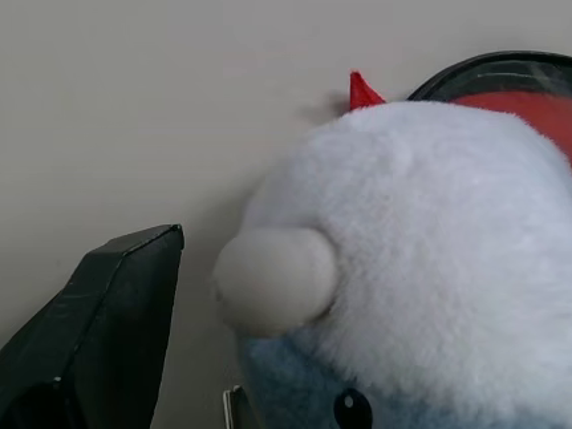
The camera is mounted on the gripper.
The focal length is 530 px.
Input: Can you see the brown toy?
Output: No
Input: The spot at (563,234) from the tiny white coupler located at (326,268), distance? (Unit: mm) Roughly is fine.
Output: Tiny white coupler not found
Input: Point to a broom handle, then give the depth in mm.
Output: No broom handle in this image
